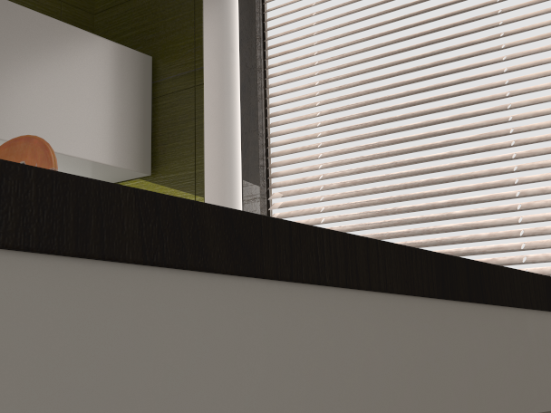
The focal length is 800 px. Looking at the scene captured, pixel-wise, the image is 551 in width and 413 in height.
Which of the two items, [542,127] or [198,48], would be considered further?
[198,48]

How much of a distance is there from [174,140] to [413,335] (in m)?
1.92

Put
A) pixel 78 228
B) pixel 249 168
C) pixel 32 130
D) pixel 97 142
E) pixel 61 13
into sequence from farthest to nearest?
pixel 61 13 → pixel 249 168 → pixel 97 142 → pixel 32 130 → pixel 78 228

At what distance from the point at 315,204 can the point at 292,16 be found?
113 inches

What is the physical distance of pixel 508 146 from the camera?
222cm

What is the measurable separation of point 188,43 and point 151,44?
0.18m

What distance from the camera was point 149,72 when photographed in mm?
2780

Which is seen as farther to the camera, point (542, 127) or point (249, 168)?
point (249, 168)

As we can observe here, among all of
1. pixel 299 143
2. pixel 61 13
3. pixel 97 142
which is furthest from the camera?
pixel 299 143

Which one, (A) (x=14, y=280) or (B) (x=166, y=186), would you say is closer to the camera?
(A) (x=14, y=280)

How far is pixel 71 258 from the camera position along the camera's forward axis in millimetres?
511

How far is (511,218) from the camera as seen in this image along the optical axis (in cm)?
221

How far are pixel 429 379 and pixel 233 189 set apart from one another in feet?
6.12

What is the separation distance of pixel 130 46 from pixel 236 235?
7.84 feet

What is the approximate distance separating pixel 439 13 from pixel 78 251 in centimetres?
1277

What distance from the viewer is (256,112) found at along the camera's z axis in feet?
8.90

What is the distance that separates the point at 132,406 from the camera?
0.54 m

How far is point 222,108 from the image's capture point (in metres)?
2.73

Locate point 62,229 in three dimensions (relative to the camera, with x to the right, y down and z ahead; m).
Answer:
(-0.13, 0.01, 0.50)

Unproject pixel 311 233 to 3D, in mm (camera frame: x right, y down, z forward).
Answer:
(32, 24, 738)

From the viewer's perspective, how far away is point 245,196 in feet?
8.84

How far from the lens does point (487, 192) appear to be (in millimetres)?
12236

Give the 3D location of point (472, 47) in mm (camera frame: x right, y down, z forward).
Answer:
(3051, -2476, 12654)
